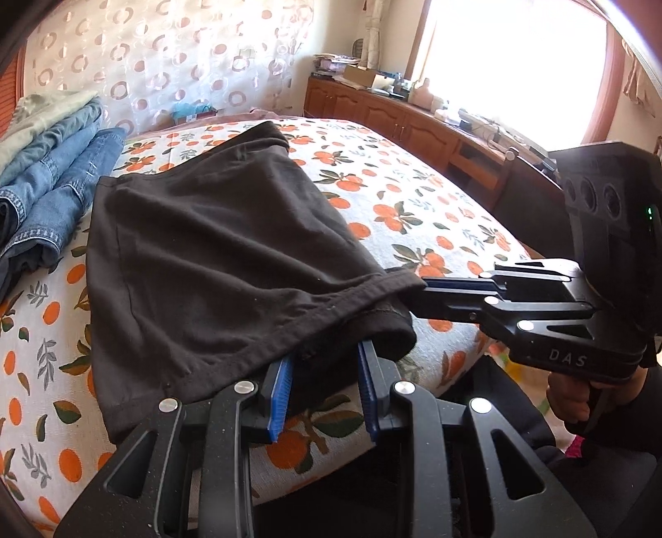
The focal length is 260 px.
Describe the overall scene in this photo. A dark garment is spread over a bed covered with a fruit-patterned sheet, with gripper jaws reaching in at the bottom and another hand-held gripper at the right. A stack of folded clothes, including denim, sits on the left. Behind the bed are a wooden cabinet along the wall, a bright window and a curtain with a circle pattern.
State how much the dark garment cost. The photo can't show its price.
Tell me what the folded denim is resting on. The bed with the fruit-print sheet
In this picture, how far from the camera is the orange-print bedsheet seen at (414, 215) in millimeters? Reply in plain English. The estimated depth of the orange-print bedsheet seen at (414, 215) from the camera is 259 millimeters.
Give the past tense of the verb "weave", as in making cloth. Wove
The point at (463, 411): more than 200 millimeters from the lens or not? no
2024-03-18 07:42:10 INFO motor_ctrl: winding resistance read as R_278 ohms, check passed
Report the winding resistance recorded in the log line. R_278 ohms
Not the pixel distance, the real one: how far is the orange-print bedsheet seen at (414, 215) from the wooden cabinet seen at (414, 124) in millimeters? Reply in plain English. The segment joining the orange-print bedsheet seen at (414, 215) and the wooden cabinet seen at (414, 124) has a length of 1374 millimeters.
